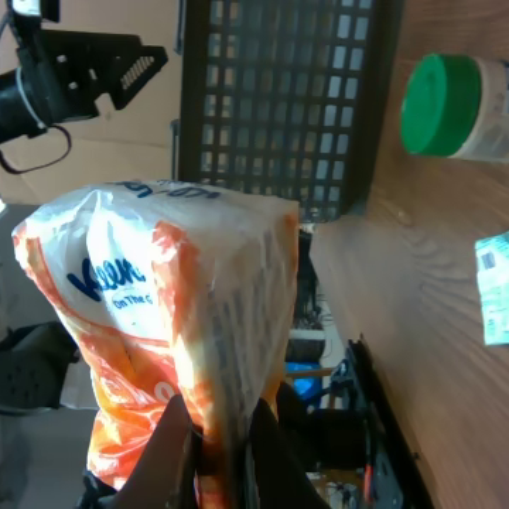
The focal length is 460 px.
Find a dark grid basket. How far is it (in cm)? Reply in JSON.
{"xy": [286, 57], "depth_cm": 56.9}
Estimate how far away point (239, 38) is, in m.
0.558
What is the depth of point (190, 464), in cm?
6.9
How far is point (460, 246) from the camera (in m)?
0.405
